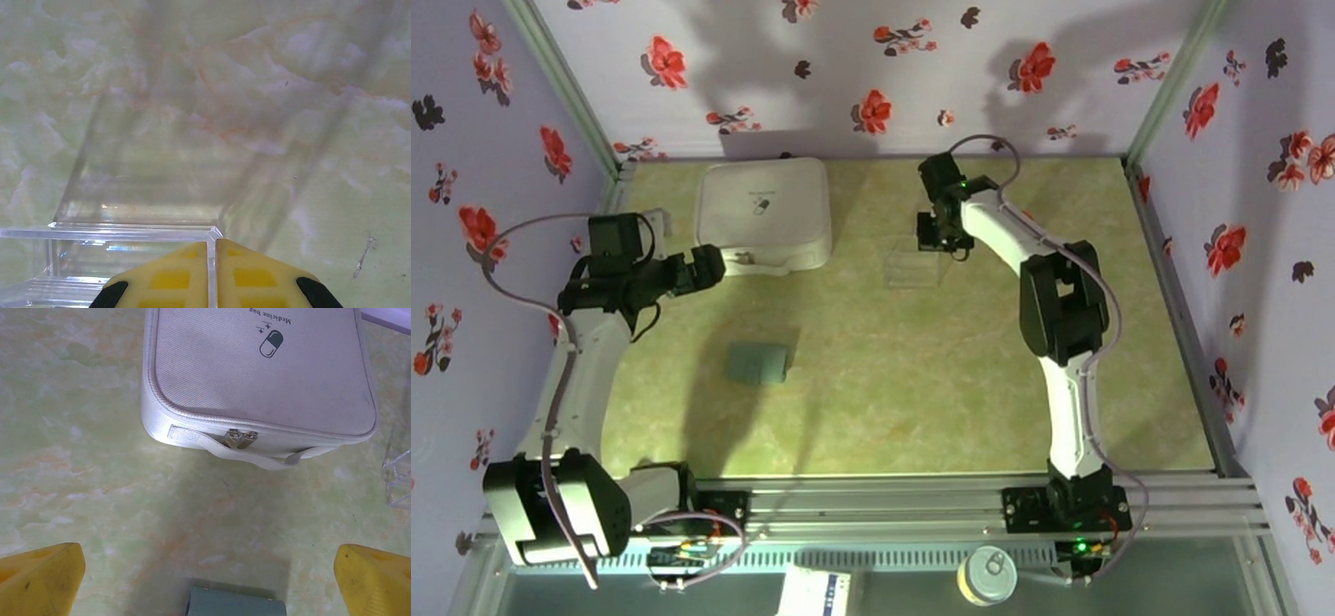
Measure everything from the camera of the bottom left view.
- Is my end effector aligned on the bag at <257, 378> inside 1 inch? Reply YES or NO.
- NO
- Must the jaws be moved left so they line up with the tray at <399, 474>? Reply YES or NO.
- NO
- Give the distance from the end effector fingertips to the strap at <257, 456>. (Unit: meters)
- 0.173 meters away.
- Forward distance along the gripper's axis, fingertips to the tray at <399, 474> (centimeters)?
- Still 26.4 centimeters.
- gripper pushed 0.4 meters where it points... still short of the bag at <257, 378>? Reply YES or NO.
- NO
